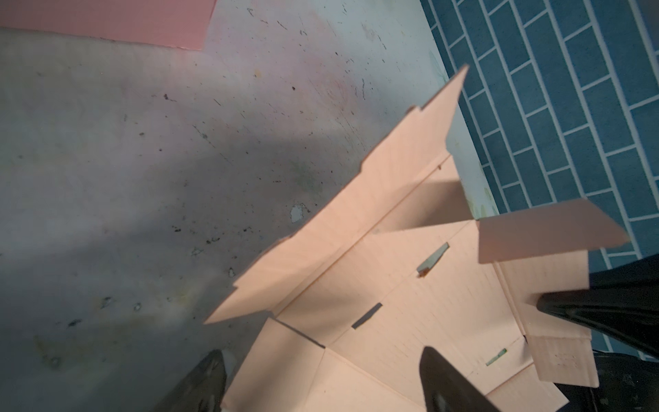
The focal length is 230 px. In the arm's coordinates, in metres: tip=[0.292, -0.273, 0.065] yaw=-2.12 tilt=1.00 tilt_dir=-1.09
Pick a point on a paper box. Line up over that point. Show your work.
Paper box: pixel (392, 285)
Where the gripper would land: (289, 352)
Error right in the image ~ 0.040 m
Error up in the image ~ 0.028 m
Image right, in the arm's axes = (cos(yaw), sin(yaw)) = (cos(-2.12), sin(-2.12)) = (-0.522, -0.853)
Image up, in the arm's axes = (-sin(yaw), cos(yaw)) = (0.853, -0.522)
Move = error right * image right + error up * image up = 0.040 * (-0.522, -0.853) + 0.028 * (0.853, -0.522) = (0.003, -0.049) m
Goal = tip + move = (0.292, -0.273) + (0.003, -0.049) = (0.295, -0.322) m
Length of the move = sqrt(0.003**2 + (-0.049)**2) = 0.049 m
Lined up before the move (within 0.02 m)? 0.049 >= 0.02, so no
